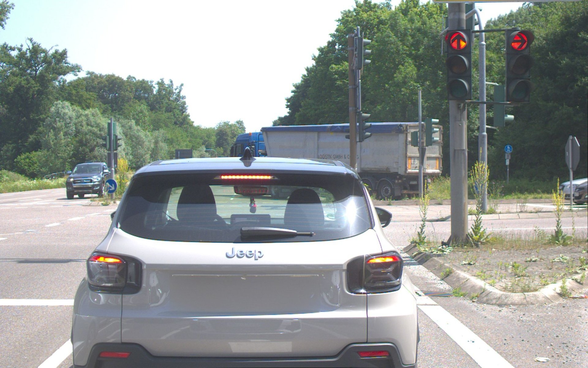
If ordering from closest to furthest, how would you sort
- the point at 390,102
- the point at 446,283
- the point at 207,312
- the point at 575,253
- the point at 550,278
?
the point at 207,312 < the point at 550,278 < the point at 446,283 < the point at 575,253 < the point at 390,102

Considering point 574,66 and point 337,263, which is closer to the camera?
point 337,263

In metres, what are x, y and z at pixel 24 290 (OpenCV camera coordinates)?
(-3.17, 1.30, 12.39)

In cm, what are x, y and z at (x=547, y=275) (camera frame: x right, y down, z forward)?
(317, 117, 1302)

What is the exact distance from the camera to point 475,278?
13.0 meters

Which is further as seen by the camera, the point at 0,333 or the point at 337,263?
the point at 0,333

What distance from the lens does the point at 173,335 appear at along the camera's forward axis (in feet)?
16.1

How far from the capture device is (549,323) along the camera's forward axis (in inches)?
398

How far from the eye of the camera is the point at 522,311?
1085 cm

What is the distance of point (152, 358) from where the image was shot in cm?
492

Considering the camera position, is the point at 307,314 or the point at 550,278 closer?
the point at 307,314

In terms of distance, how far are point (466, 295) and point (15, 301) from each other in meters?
5.07

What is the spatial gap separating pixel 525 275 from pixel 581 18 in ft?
153

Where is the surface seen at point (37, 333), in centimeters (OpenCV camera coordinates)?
(-227, 135, 935)

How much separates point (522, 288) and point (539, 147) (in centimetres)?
4827

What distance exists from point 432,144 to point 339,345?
44435mm

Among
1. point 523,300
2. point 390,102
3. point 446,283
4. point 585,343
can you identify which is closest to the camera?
point 585,343

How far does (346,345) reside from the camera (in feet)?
16.1

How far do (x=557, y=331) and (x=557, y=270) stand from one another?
13.2 ft

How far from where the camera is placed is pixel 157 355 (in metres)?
4.93

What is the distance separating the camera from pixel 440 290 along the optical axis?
1279 cm

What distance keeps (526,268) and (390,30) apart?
62.2 meters

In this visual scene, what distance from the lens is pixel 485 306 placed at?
37.3ft
